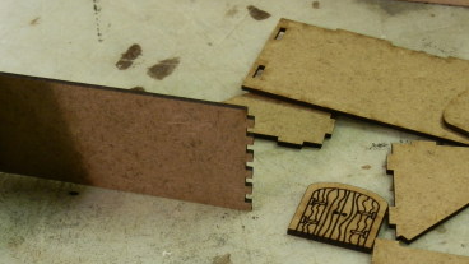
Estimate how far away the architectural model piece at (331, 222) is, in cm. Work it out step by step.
Edges: (297, 206), (381, 226)
Actual span: about 3.6 cm
Span in the image = sqrt((381 - 297)^2 + (226 - 206)^2) = 86 px
Focal length: about 1200 px
Depth = focal length * actual span / span in the image = 1200 * 3.6 / 86 = 50.2 cm
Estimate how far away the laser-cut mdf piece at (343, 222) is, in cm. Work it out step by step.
Edges: (298, 204), (381, 225)
Actual span: about 3.6 cm
Span in the image = sqrt((381 - 298)^2 + (225 - 204)^2) = 86 px
Depth = focal length * actual span / span in the image = 1200 * 3.6 / 86 = 50.2 cm
